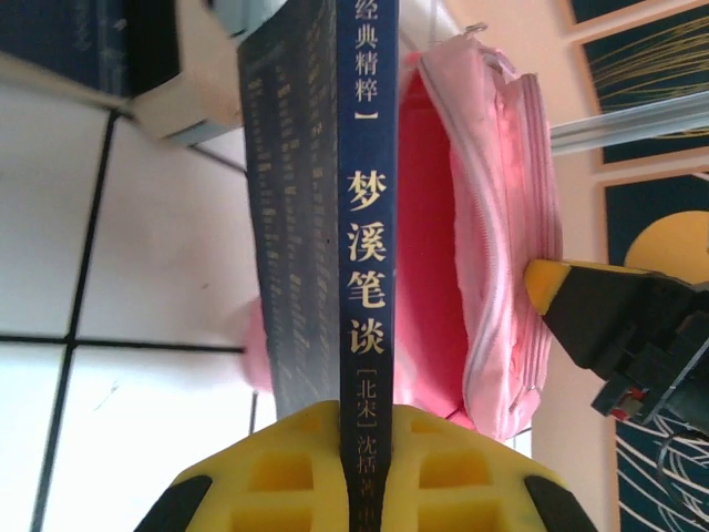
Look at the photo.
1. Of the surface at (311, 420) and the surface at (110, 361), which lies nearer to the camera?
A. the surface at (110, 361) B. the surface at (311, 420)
B. the surface at (311, 420)
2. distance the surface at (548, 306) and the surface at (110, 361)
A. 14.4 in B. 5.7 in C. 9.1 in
C. 9.1 in
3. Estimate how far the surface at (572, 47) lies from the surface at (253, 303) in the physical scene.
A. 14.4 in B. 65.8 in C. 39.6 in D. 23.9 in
D. 23.9 in
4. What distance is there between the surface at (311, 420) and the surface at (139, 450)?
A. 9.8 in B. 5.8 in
B. 5.8 in
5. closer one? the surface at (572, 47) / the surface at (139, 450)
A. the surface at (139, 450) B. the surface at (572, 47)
A. the surface at (139, 450)
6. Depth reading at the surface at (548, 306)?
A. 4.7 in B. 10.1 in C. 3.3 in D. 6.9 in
B. 10.1 in
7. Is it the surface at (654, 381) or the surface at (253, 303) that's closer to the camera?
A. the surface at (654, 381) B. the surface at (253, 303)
A. the surface at (654, 381)
